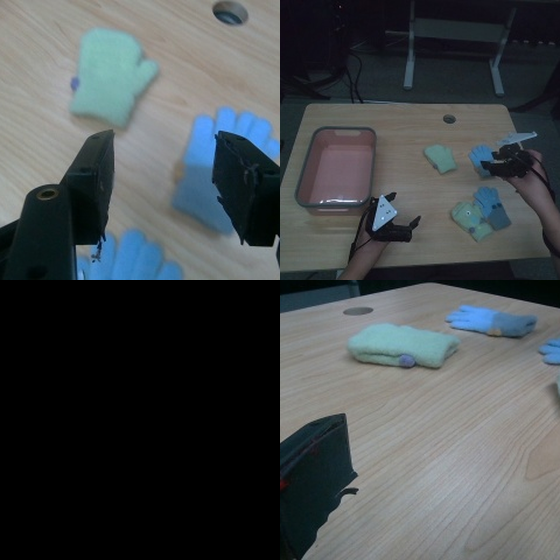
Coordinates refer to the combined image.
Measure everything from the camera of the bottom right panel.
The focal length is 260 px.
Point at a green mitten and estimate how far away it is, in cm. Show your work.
Position in the image: (401, 344)
Opposite edges: (348, 339), (452, 352)
Size in the image = √((452 - 348)² + (352 - 339)²) = 105 px
Physical size ≈ 11.3 cm
Distance from the camera = focal length · physical size / size in the image = 260 · 11.3 / 105 = 28.0 cm
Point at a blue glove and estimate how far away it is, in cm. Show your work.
Position in the image: (494, 320)
Opposite edges: (448, 315), (533, 329)
Size in the image = √((533 - 448)² + (329 - 315)²) = 86 px
Physical size ≈ 12.8 cm
Distance from the camera = focal length · physical size / size in the image = 260 · 12.8 / 86 = 38.7 cm
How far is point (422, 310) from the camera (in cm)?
44.2
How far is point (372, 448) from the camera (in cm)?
17.9
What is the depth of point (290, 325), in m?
0.381
